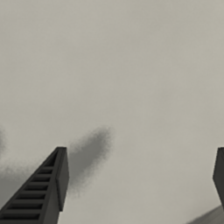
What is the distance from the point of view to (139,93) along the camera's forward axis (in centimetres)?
22.2

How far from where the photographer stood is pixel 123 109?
22.8 cm

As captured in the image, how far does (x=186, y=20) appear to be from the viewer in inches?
7.76

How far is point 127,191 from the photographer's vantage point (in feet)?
0.867

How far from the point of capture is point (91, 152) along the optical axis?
0.247 meters

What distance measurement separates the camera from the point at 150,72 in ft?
0.702

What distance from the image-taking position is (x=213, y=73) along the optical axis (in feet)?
0.697

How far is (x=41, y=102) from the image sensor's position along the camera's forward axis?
0.751ft

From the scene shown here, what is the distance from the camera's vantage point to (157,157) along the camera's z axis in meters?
0.246
